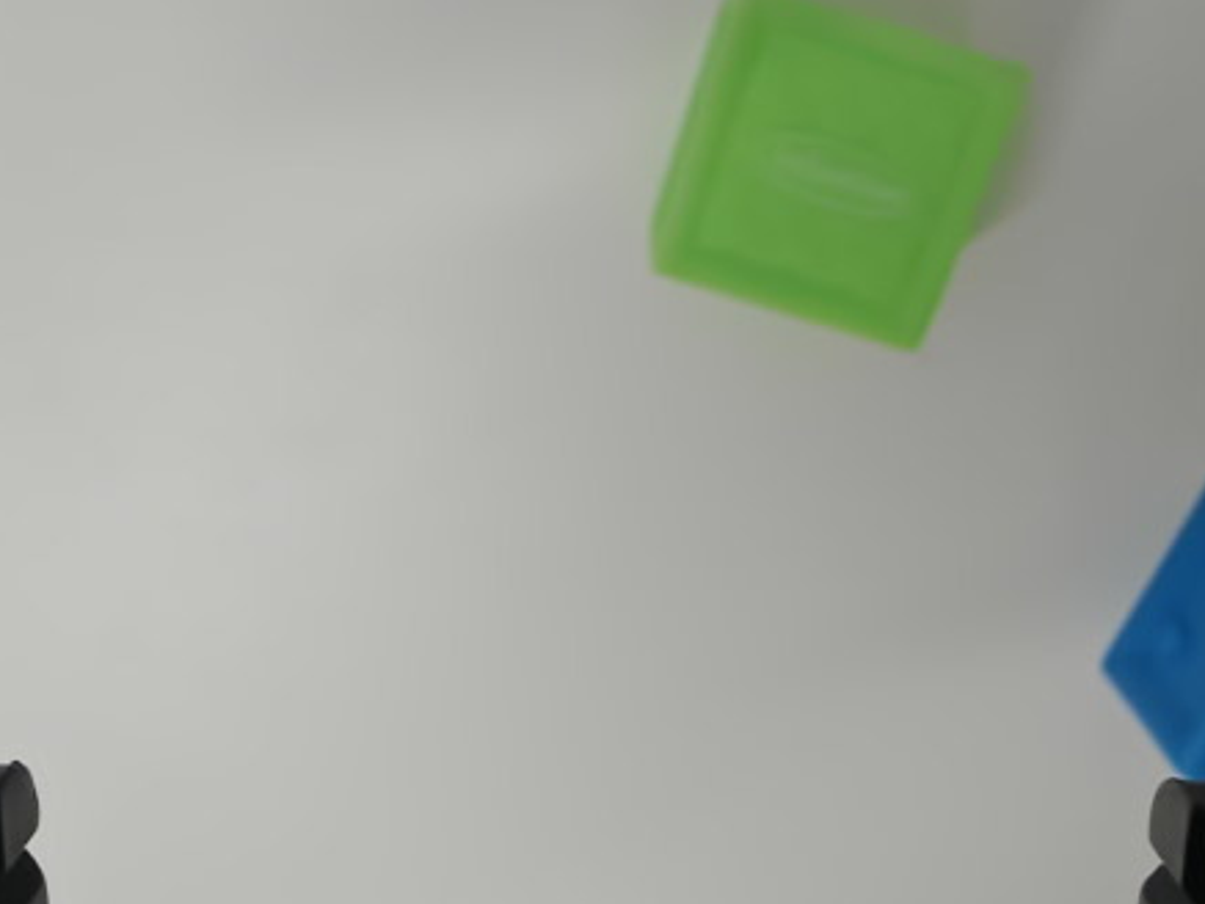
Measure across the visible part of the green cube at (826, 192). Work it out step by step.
Real size ≈ 5.4 cm
Opposite edges: (788, 310), (882, 22)
Size in pixels = √((882 − 788)² + (310 − 22)²) = 303 px
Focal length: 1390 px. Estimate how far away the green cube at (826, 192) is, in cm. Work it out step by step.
Distance from the camera = focal length × real size / size in pixels = 1390 × 5.4 / 303 = 24.8 cm
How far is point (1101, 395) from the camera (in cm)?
31.7
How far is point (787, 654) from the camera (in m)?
0.335
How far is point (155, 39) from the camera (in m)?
0.303
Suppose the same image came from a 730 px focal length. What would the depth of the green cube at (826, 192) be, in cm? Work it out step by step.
Distance from the camera = focal length × real size / size in pixels = 730 × 5.4 / 303 = 13.0 cm
